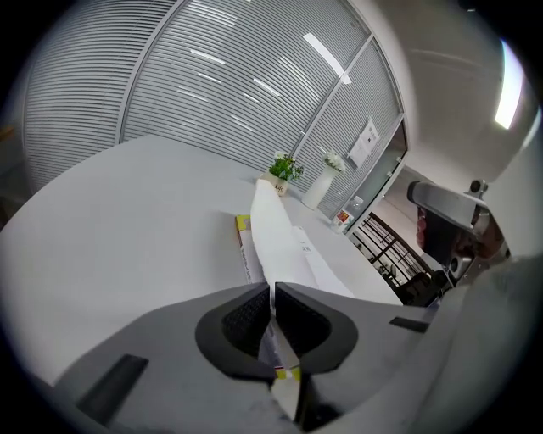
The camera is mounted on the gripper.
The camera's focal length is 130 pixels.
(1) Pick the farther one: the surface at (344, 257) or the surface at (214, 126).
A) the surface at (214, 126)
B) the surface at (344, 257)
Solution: A
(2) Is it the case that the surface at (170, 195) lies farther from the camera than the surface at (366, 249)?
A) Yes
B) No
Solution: B
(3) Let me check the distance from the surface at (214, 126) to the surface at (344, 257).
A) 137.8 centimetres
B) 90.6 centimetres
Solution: B
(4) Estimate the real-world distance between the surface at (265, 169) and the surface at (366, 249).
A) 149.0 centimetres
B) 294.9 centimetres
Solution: B
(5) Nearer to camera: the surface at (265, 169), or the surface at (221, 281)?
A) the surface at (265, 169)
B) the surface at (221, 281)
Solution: B
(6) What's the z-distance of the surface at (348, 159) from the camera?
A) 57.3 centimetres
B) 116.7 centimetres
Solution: B
